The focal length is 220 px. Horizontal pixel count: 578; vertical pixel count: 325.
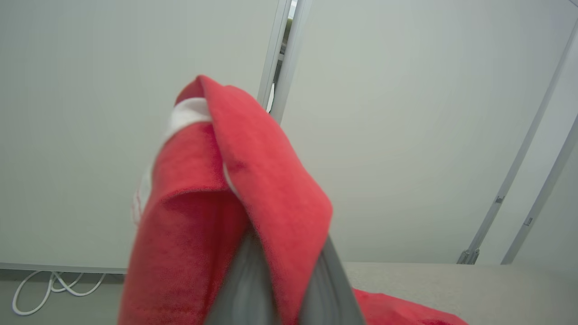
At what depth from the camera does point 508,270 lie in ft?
1.743

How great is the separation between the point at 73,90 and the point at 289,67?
492 millimetres

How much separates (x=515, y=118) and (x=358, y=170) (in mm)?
754

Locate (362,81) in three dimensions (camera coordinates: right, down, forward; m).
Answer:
(0.220, -0.232, 0.639)

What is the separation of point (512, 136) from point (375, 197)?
0.698m

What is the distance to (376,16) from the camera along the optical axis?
586 millimetres

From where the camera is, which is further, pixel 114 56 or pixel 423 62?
pixel 423 62

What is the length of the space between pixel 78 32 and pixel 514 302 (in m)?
1.040

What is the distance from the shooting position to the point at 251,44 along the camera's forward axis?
0.533 meters

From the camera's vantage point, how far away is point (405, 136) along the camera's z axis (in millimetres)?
743

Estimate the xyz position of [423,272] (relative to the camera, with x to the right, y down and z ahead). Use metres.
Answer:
(0.294, 0.240, 0.461)

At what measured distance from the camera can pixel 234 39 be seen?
0.520m

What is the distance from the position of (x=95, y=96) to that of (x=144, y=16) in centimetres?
20.8

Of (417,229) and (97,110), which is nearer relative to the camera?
(97,110)

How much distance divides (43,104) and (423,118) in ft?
3.388

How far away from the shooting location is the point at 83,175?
1.705 feet

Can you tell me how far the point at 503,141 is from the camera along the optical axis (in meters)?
0.892

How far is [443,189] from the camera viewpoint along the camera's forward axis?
2.886 ft

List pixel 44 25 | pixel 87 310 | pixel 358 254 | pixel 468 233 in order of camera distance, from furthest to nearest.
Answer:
1. pixel 468 233
2. pixel 358 254
3. pixel 87 310
4. pixel 44 25

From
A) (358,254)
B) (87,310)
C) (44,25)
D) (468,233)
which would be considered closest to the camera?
(44,25)

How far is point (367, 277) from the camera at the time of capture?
0.415 meters

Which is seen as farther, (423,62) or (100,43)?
(423,62)

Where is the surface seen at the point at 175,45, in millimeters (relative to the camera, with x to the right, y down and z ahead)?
(-250, -260, 492)
